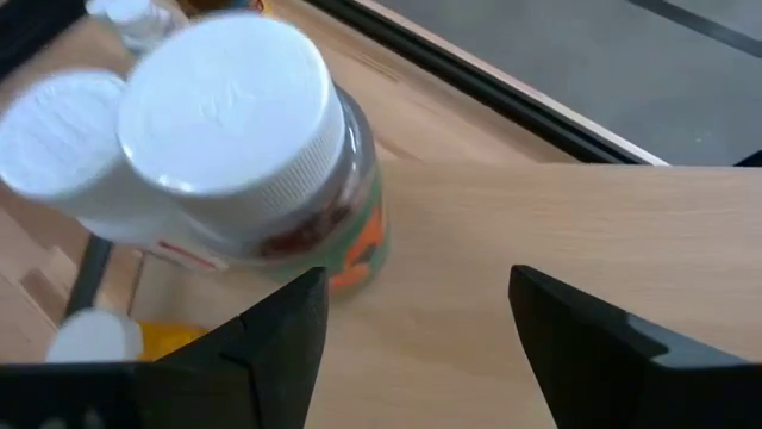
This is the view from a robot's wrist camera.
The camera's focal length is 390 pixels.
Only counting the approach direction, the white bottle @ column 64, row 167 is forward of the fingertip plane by 1.0 cm.
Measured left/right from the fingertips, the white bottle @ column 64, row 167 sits 10.3 cm to the left.
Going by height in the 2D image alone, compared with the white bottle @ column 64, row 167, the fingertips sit lower.
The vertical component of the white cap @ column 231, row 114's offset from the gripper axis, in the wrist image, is 4.7 cm up.
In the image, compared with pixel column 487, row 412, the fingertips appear higher.
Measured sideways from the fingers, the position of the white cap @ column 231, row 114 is 4.5 cm to the left.
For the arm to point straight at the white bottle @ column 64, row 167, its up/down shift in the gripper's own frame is 3.0 cm up.
